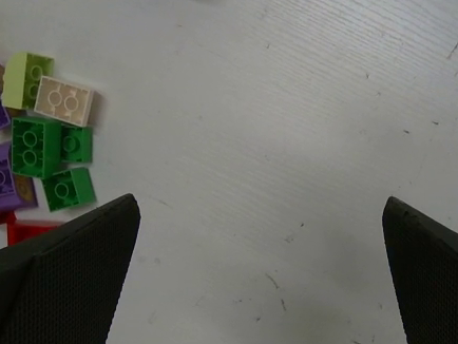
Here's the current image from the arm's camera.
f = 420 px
Toward the green brick at [69, 188], the small tan plastic brick at [63, 101] must move in the image in this vertical direction: down.
With the camera unmoved, the horizontal direction the green brick at [69, 188] must move in to be centred is right.
Toward the yellow-green lego at [26, 67], the green brick at [69, 188] must move in the image in this vertical direction: up.
Centring the yellow-green lego at [26, 67] horizontally in the photo means moving it to the right.
